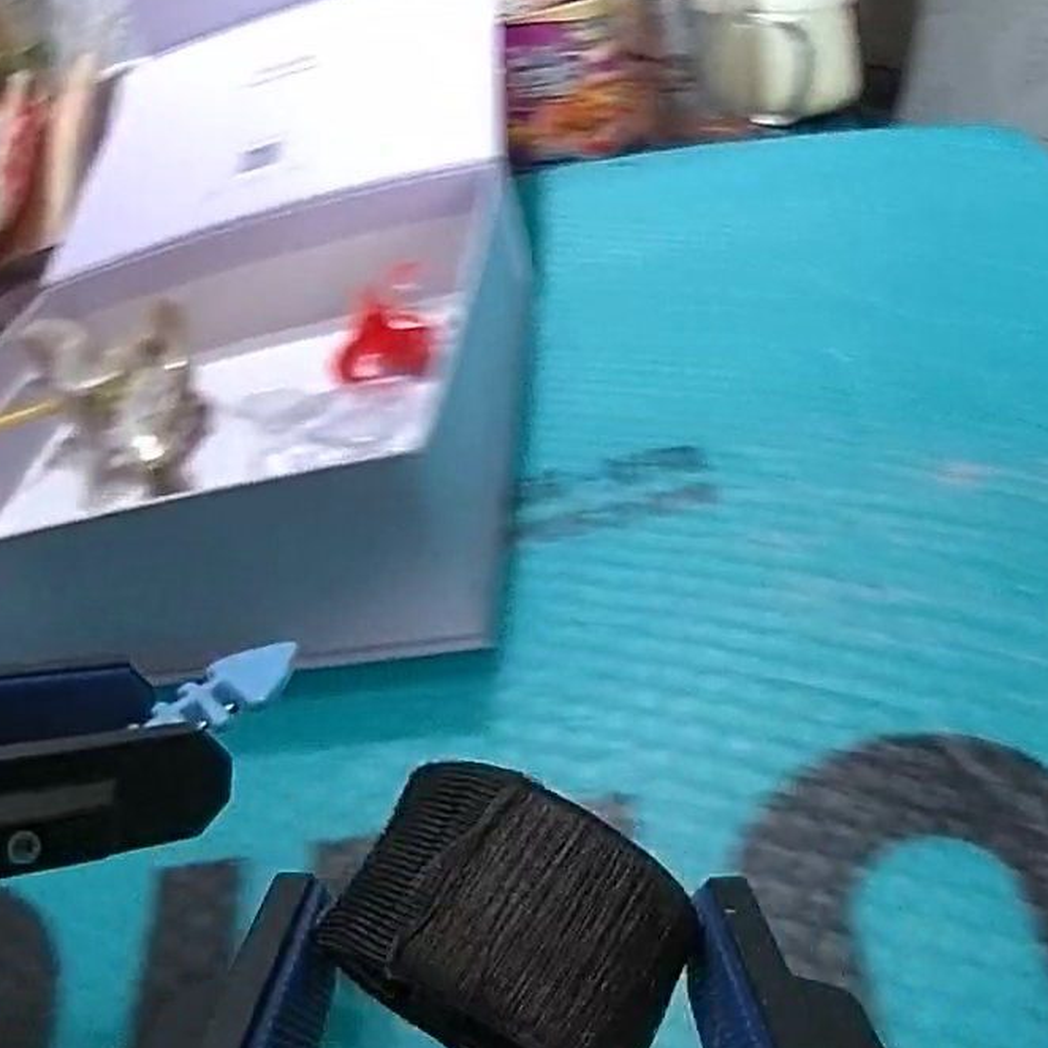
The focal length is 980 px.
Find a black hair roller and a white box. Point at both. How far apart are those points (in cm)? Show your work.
Black hair roller: at (501, 915), depth ≈ 9.5 cm
White box: at (307, 129), depth ≈ 40.0 cm
Gap in the image plane ≈ 28.0 cm
Depth gap = 40.0 - 9.5 = 30.5 cm
Straight-line distance = sqrt(gap in the image plane^2 + depth gap^2) = sqrt(28.0^2 + 30.5^2) = 41.4 cm
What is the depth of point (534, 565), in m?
0.261
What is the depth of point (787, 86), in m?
0.464
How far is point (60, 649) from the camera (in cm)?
25.5
